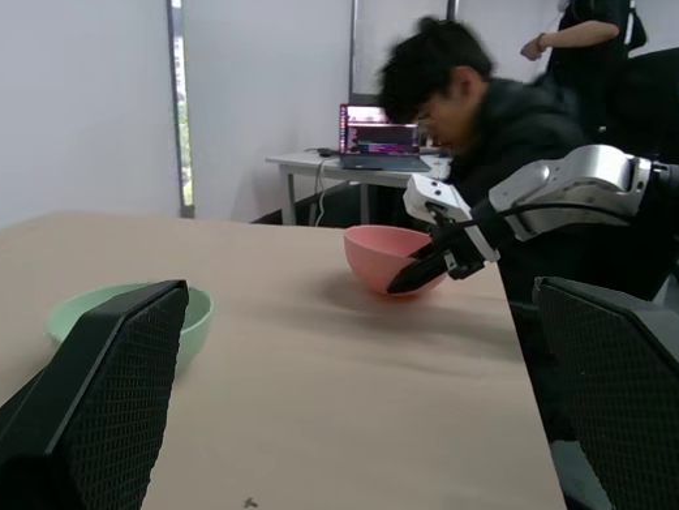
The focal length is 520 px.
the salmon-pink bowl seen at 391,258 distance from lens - 52 centimeters
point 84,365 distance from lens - 7 centimeters
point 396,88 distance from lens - 89 centimeters
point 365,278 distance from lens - 56 centimeters
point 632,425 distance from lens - 7 centimeters
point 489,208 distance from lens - 47 centimeters
